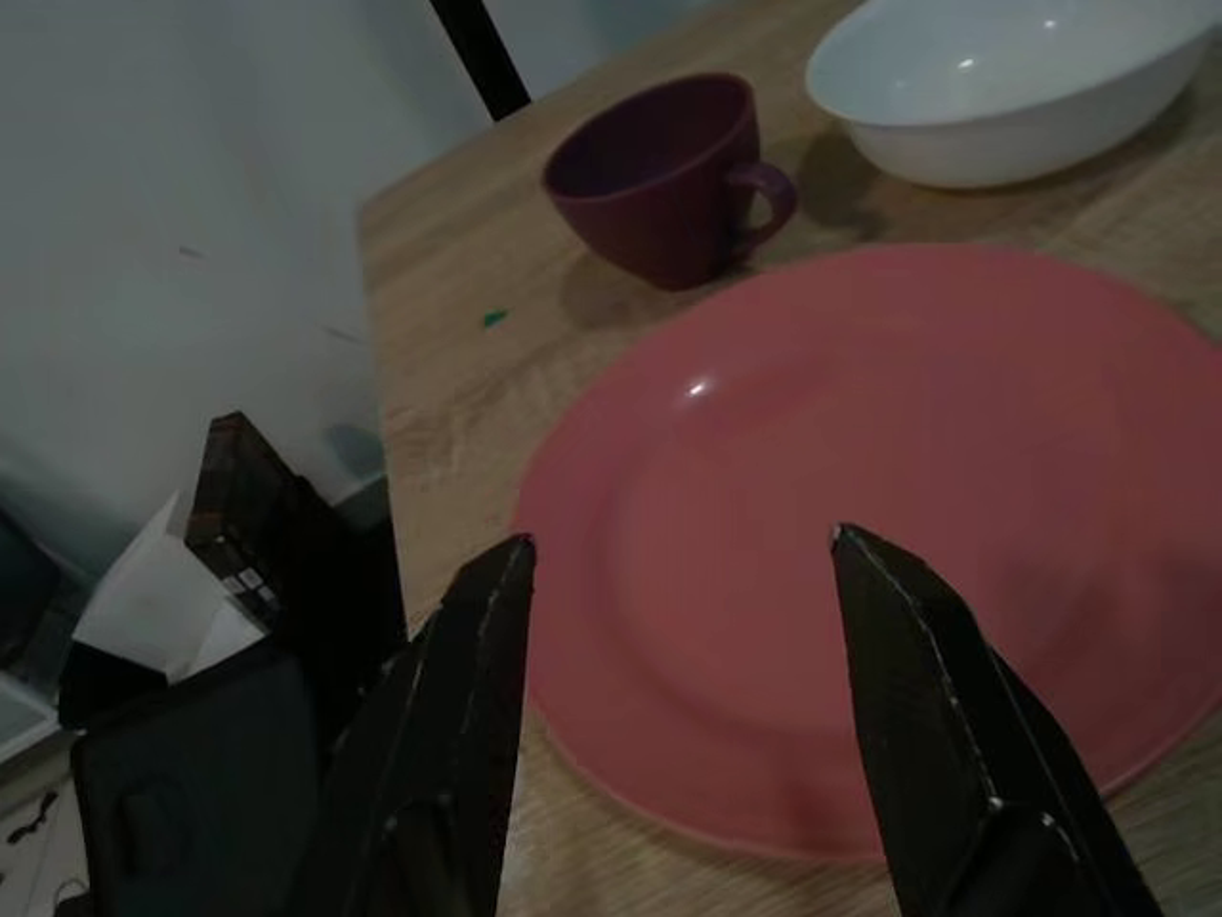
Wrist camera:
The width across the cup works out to 8 centimeters.
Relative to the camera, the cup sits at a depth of 31 centimeters.
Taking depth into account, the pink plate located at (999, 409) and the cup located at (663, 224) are 15 centimeters apart.
